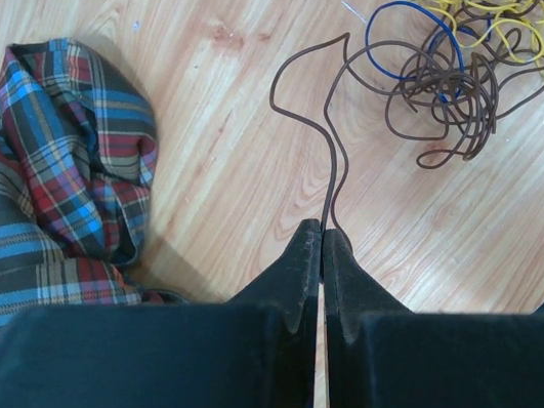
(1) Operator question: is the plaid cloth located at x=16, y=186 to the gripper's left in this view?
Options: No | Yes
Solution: Yes
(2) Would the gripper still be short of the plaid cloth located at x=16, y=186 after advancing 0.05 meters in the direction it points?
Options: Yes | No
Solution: Yes
